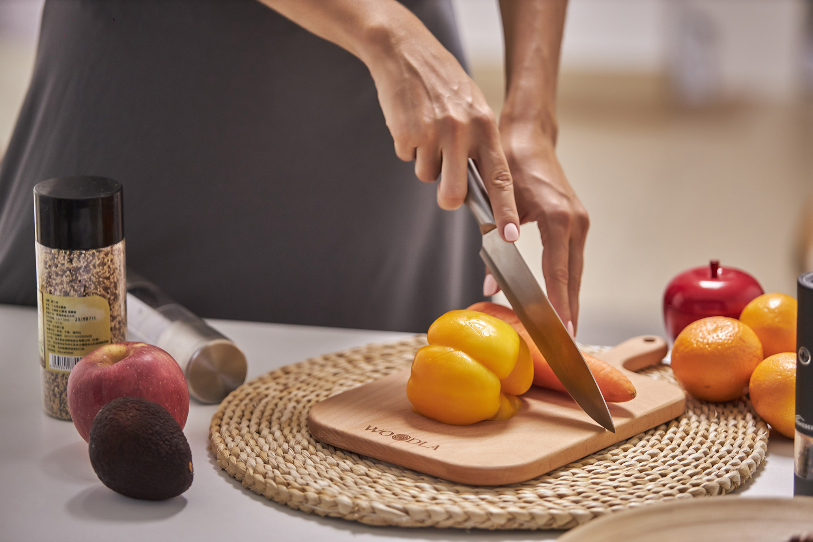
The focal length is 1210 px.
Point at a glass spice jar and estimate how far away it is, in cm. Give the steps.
Location: (78, 277)
Endpoints: (65, 418), (86, 176)
Span in the image = sqrt((86 - 65)^2 + (418 - 176)^2) = 243 px
Real span ≈ 16.7 cm
Distance from the camera = focal length * real span / span in the image = 1210 * 16.7 / 243 = 83.2 cm
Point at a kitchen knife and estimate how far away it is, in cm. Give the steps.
Location: (534, 307)
Endpoints: (468, 161), (612, 431)
Span in the image = sqrt((612 - 468)^2 + (431 - 161)^2) = 306 px
Real span ≈ 21.6 cm
Distance from the camera = focal length * real span / span in the image = 1210 * 21.6 / 306 = 85.4 cm
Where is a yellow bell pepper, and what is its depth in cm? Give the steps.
Location: (470, 369)
Endpoints: (408, 397), (527, 344)
Span in the image = sqrt((527 - 408)^2 + (397 - 344)^2) = 130 px
Real span ≈ 8.7 cm
Distance from the camera = focal length * real span / span in the image = 1210 * 8.7 / 130 = 81.0 cm
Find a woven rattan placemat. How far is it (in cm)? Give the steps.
Location: (420, 498)
Endpoints: (209, 441), (754, 470)
Span in the image = sqrt((754 - 209)^2 + (470 - 441)^2) = 546 px
Real span ≈ 35.2 cm
Distance from the camera = focal length * real span / span in the image = 1210 * 35.2 / 546 = 78.0 cm
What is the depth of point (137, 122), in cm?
112.7
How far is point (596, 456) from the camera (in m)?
0.804
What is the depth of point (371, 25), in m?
0.892
